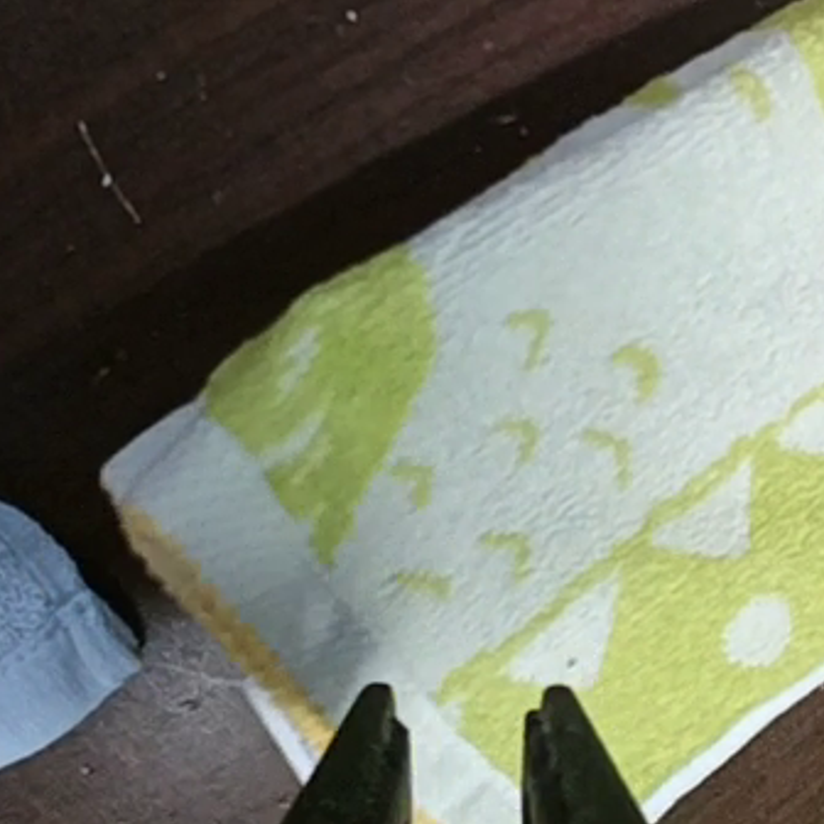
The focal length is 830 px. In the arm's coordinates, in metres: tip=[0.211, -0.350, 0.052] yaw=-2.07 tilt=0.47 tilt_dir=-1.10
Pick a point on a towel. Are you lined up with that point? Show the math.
Towel: pixel (641, 440)
Going straight down, the gripper lands at: (418, 635)
Gap right in the picture ~ 0.038 m
Gap up in the picture ~ 0.029 m
Picture right, in the arm's axes = (cos(yaw), sin(yaw)) = (cos(-2.07), sin(-2.07)) = (-0.479, -0.878)
Picture up, in the arm's axes = (-sin(yaw), cos(yaw)) = (0.878, -0.479)
Move = gap right * picture right + gap up * picture up = 0.038 * (-0.479, -0.878) + 0.029 * (0.878, -0.479) = (0.007, -0.047) m
Target = tip + move = (0.211, -0.350) + (0.007, -0.047) = (0.218, -0.397) m
Distance to move = sqrt(0.007**2 + (-0.047)**2) = 0.048 m
Lined up (within 0.02 m)? 0.048 >= 0.02, so no
